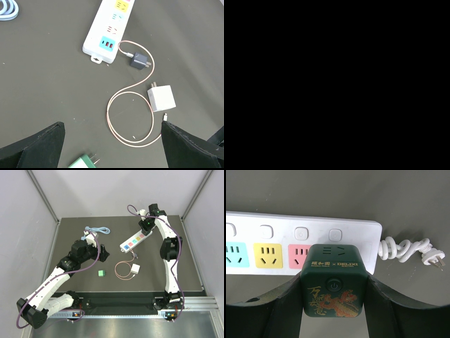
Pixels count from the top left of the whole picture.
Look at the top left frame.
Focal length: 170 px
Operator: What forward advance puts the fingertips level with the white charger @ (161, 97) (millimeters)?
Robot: 192 millimeters.
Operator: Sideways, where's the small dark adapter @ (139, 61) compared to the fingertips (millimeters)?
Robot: Right: 66 millimeters.
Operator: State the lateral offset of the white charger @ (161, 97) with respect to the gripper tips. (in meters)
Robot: Right: 0.118 meters.
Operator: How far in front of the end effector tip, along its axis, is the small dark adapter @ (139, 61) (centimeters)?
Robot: 26.6 centimeters.
